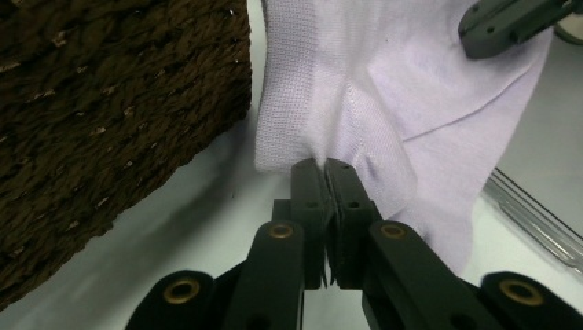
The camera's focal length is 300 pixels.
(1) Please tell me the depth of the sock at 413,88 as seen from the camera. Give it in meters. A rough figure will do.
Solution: roughly 0.14 meters
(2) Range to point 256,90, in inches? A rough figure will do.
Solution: roughly 6 inches
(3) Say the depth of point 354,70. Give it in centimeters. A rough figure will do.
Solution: roughly 11 centimeters
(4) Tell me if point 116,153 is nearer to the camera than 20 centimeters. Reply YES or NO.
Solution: YES
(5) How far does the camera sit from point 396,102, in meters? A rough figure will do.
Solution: roughly 0.13 meters
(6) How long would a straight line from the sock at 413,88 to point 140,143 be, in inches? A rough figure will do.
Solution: roughly 5 inches
